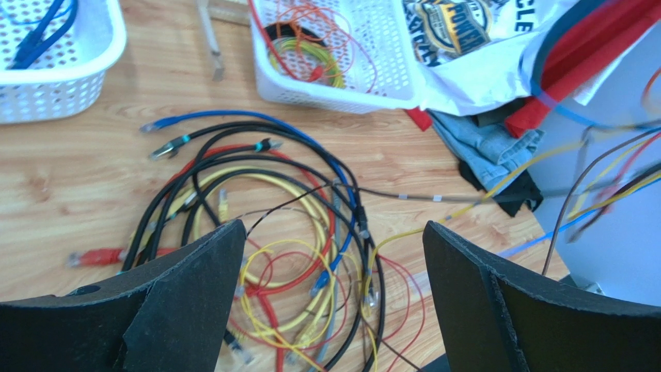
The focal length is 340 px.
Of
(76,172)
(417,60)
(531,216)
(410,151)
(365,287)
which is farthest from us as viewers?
(531,216)

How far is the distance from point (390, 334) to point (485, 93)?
1.504ft

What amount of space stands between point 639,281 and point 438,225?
29.13 inches

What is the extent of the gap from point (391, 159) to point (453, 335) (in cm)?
46.2

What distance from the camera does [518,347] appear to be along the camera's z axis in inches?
2.85

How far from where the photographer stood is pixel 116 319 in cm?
6.2

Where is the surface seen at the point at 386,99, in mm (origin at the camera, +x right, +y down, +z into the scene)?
(71, -126, 471)

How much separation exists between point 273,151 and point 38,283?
265 millimetres

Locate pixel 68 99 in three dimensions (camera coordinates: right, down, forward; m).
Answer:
(-0.248, -0.083, 0.307)

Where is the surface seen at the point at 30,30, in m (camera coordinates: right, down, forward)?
(-0.331, -0.172, 0.361)

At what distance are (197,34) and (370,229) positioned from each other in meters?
0.376

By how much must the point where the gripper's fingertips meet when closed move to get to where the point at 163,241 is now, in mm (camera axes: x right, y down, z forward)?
(-165, 31, 173)

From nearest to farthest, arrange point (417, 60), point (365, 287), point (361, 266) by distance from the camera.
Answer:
point (365, 287) → point (361, 266) → point (417, 60)

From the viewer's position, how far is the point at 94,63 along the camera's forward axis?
28.6cm

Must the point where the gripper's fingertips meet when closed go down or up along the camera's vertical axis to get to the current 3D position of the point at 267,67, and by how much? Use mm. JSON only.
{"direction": "up", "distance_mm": 156}

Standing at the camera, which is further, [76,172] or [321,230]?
[321,230]

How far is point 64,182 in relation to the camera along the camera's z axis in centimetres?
30.8

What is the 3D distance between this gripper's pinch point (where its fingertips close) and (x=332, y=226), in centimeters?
26.9

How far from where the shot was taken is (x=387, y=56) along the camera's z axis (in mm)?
563

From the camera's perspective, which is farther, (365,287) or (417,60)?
(417,60)

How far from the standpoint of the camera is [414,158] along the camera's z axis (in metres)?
0.592

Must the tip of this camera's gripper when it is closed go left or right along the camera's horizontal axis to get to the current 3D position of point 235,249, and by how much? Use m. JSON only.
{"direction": "left", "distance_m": 0.040}

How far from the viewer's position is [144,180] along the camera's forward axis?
34.6cm

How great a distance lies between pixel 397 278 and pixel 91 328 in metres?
0.414

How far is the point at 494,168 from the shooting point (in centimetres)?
63.8

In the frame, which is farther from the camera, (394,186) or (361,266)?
(394,186)

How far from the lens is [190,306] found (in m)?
0.094
